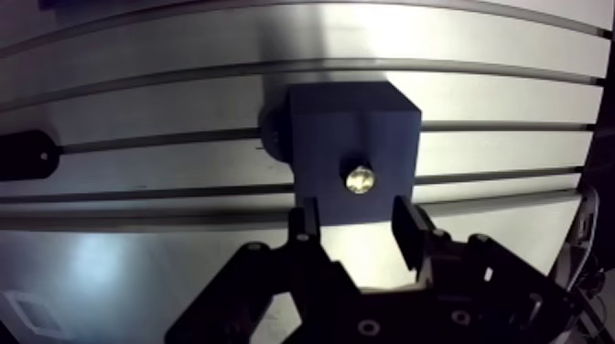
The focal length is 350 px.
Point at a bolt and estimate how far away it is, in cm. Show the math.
Position in the image: (359, 178)
Edge pixels: (351, 190), (371, 170)
Apparent size = sqrt((371 - 351)^2 + (190 - 170)^2) = 28 px
Physical size ≈ 1.6 cm
Distance from the camera = focal length * physical size / apparent size = 350 * 1.6 / 28 = 20.0 cm
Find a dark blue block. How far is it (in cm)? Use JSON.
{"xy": [352, 128], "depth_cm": 19.1}
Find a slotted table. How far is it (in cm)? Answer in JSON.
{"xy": [165, 100], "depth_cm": 24.9}
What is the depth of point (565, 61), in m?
0.235
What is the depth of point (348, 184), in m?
0.197
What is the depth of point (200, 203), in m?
0.296
